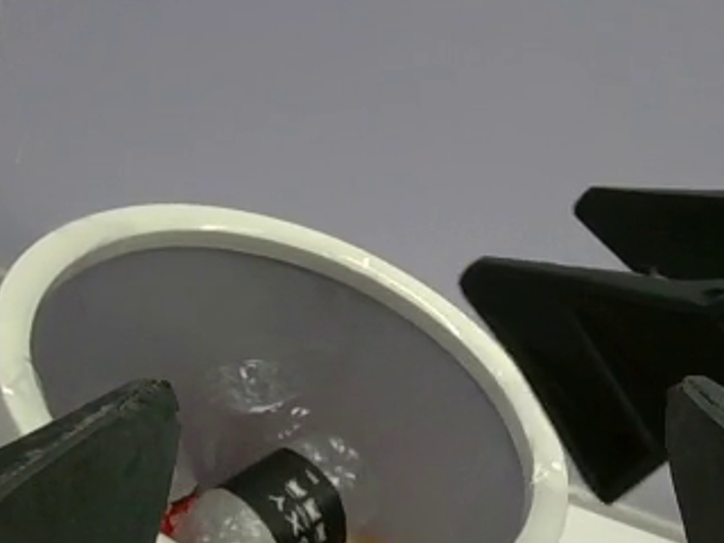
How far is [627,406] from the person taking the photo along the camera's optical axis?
0.23m

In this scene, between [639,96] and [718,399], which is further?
[639,96]

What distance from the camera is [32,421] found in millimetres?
299

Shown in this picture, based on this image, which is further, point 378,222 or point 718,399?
point 378,222

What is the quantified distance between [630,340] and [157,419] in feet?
0.42

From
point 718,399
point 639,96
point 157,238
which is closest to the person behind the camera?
point 718,399

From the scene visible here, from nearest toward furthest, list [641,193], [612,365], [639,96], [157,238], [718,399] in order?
[718,399], [612,365], [641,193], [157,238], [639,96]

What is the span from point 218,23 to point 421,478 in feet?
1.33

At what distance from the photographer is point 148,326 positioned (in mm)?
460

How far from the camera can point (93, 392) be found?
1.488ft

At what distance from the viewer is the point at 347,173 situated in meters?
0.75

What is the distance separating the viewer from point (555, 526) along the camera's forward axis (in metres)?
0.37

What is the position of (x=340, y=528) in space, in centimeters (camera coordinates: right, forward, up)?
(-0.9, 41.7, -12.1)

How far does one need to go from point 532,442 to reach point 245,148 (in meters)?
0.42

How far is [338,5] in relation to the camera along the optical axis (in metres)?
0.68

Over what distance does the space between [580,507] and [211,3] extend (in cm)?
57.4

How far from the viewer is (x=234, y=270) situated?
1.545 feet

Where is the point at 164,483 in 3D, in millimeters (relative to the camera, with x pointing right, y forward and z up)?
(-32, 149, -35)

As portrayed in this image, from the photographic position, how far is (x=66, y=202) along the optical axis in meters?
0.79

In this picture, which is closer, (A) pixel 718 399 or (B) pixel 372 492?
(A) pixel 718 399

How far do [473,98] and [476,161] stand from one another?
0.05 m

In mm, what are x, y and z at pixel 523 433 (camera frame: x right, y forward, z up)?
(78, 418, -78)

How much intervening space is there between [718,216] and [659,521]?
0.69 metres
